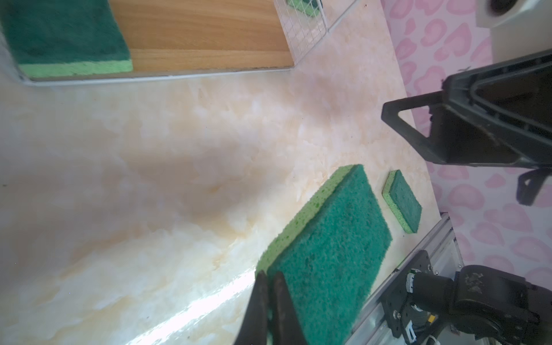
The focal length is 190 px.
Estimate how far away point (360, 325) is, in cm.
30.1
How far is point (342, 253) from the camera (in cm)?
11.6
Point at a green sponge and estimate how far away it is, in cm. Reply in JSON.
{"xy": [397, 193], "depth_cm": 40.0}
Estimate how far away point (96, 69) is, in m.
0.16
